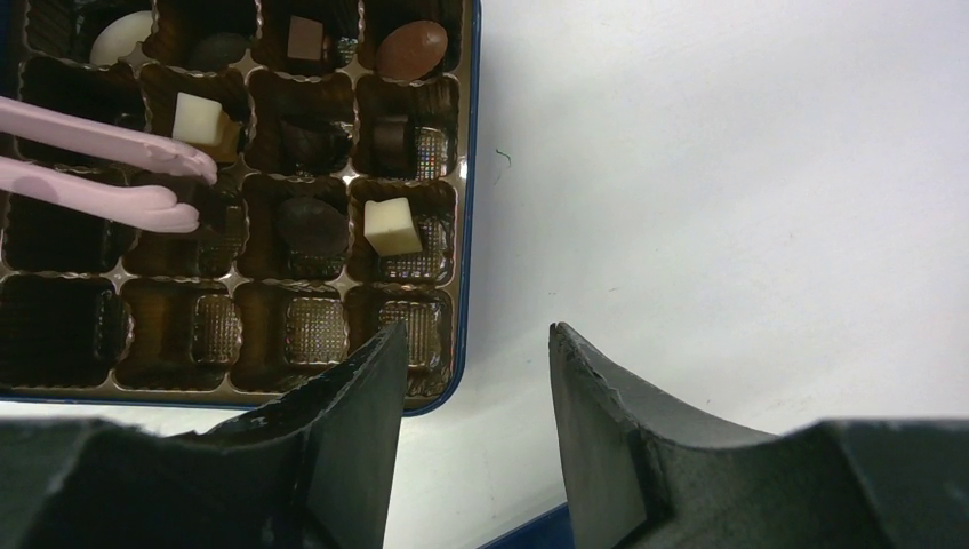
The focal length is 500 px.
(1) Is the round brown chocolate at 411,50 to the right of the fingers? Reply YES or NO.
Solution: NO.
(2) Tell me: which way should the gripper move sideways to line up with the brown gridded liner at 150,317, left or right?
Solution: Left.
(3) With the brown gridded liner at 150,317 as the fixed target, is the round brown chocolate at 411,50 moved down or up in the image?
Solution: Down.
